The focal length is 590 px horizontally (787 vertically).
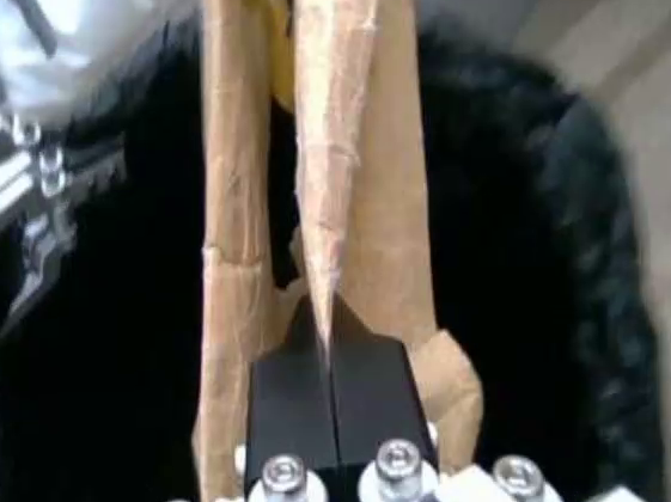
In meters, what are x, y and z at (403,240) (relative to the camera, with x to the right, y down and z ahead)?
(0.015, -0.002, 0.131)

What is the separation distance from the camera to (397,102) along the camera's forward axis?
0.128 m

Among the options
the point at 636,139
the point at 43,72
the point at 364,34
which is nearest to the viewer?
the point at 364,34

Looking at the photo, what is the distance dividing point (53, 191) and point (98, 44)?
329 mm

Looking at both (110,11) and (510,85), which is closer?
(510,85)

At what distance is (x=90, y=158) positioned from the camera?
0.241 m

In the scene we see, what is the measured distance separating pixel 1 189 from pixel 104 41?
342 mm

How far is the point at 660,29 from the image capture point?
2.905ft

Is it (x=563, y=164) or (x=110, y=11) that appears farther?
(x=110, y=11)

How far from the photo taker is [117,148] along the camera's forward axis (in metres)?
0.248

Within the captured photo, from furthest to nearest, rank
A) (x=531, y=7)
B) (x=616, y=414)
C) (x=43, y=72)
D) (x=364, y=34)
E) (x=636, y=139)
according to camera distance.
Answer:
(x=531, y=7)
(x=636, y=139)
(x=43, y=72)
(x=616, y=414)
(x=364, y=34)

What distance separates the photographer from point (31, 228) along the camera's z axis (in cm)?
22.1

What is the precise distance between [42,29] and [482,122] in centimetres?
40.4

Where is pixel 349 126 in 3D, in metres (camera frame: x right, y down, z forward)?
(0.003, -0.019, 0.119)

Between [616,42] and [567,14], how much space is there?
12.3cm

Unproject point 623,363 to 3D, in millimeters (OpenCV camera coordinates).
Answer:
(97, 29, 209)

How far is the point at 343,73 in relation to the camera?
0.388 feet

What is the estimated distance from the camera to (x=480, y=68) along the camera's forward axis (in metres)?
0.228

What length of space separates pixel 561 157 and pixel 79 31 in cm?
43.2

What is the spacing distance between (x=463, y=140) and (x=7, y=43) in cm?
41.3

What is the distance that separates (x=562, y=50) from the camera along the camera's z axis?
3.085 feet

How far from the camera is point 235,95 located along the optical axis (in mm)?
128

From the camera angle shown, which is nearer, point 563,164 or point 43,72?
point 563,164
